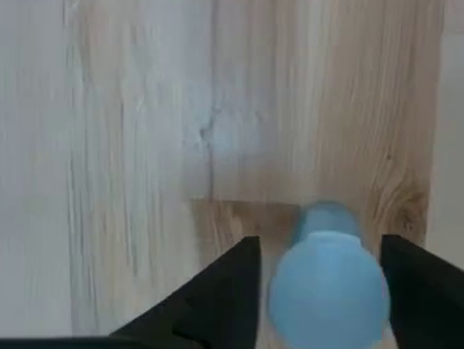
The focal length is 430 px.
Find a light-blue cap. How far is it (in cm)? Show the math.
Pixel: (330, 294)
Opposite edges: (269, 282), (386, 282)
Span in the image = 386 - 269 = 117 px
True span ~ 2.4 cm
Depth = focal length * true span / span in the image = 430 * 2.4 / 117 = 8.8 cm
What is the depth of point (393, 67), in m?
0.142
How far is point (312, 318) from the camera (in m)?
0.087
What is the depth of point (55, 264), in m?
0.163
